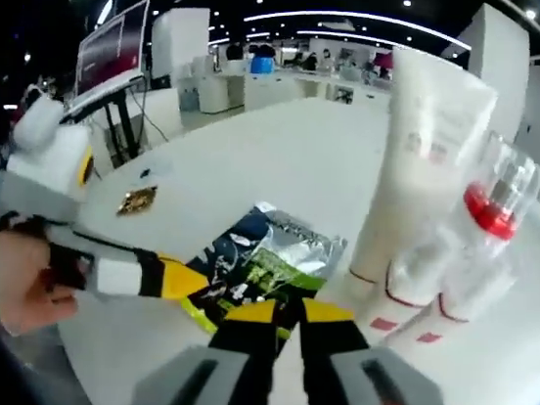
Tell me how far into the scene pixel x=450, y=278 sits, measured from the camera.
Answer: Pixel x=450, y=278 lies at roughly 5.8 cm from the camera.
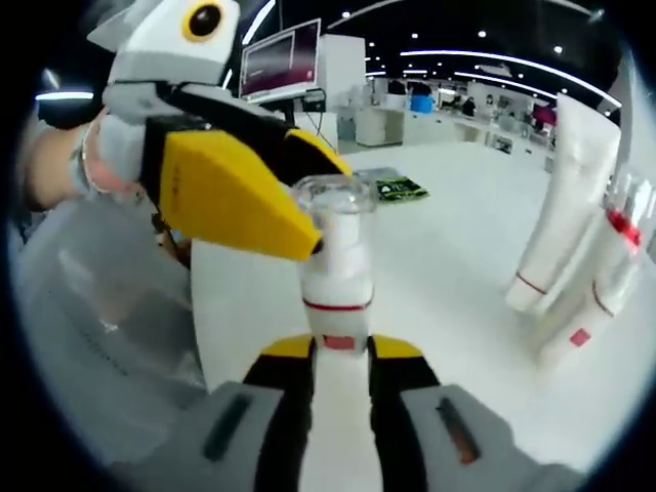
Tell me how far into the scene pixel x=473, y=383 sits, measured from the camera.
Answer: Pixel x=473, y=383 lies at roughly 10.6 cm from the camera.
